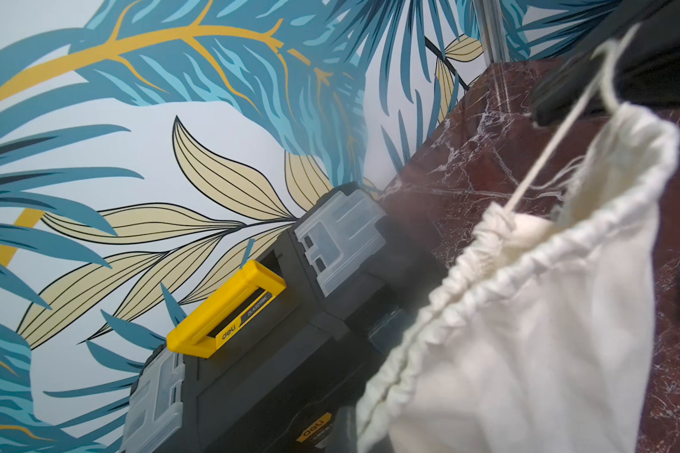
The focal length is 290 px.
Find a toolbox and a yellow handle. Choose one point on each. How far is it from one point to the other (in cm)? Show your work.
Toolbox: pixel (282, 346), depth ≈ 28.1 cm
Yellow handle: pixel (187, 340), depth ≈ 29.9 cm
Difference across the image ≈ 10.3 cm
Depth difference = 29.9 - 28.1 = 1.8 cm
Straight-line distance = √(difference across the image² + depth difference²) = √(10.3² + 1.8²) = 10.5 cm
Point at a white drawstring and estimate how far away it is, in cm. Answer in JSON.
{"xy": [612, 47], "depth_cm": 10.2}
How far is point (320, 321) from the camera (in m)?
0.275
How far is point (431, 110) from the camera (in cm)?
66.6
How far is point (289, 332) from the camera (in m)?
0.285
